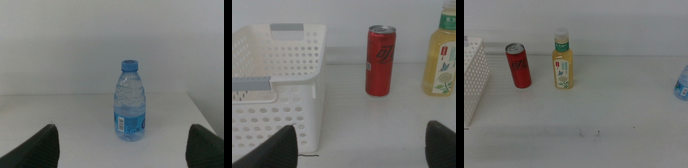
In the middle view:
Query: For alignment with the tea bottle near (443, 55), what lateral step should the arm take?
Result: Right 17.3 cm.
Query: Left of the end effector or right of it, where's the can near (380, 60)?
Result: Right.
Query: Give the along-axis distance from the fingertip plane to the can near (380, 60).
Result: 30.1 cm.
